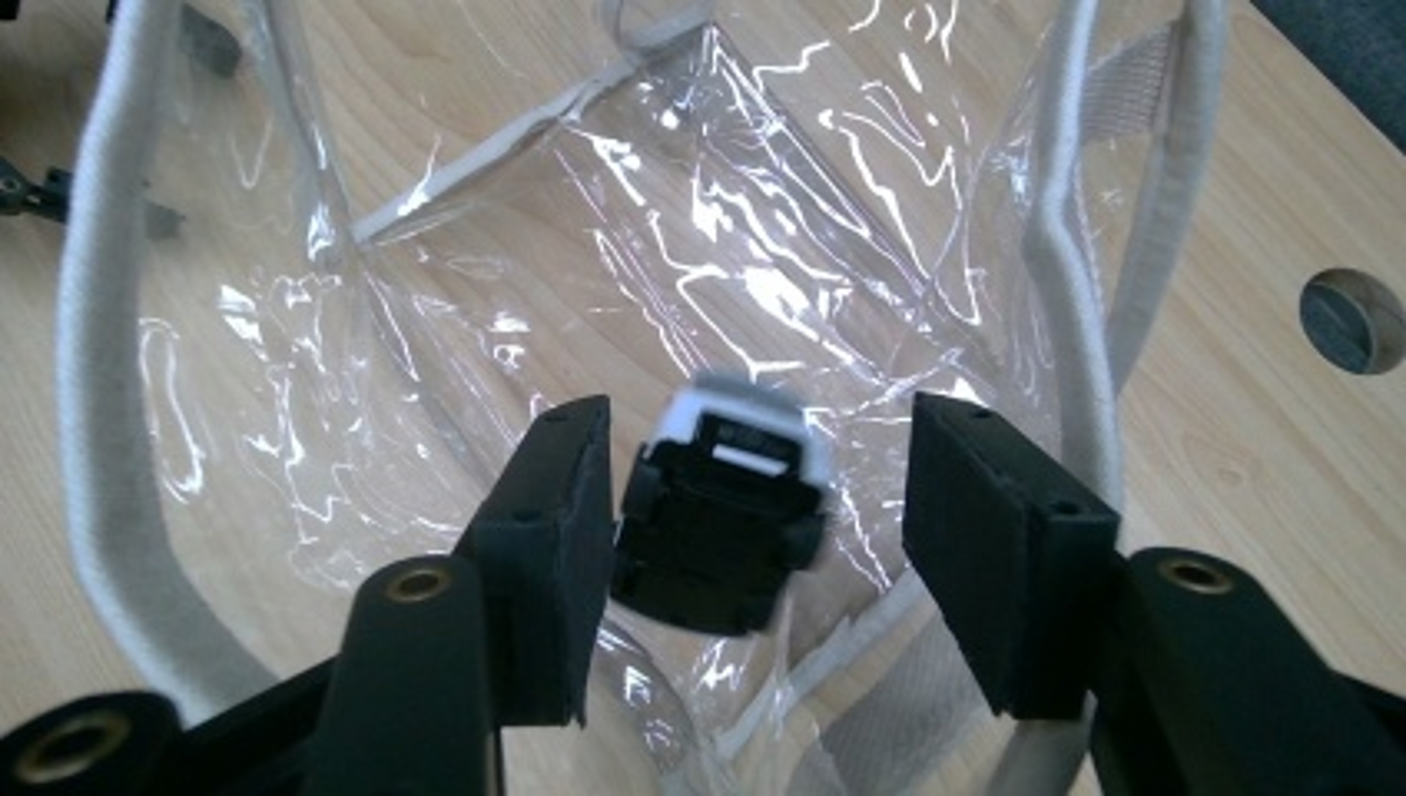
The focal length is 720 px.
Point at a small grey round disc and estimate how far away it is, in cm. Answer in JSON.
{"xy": [1351, 320], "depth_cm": 31.5}
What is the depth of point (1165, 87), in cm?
14.8
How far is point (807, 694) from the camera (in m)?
0.256
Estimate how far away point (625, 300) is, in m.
0.288
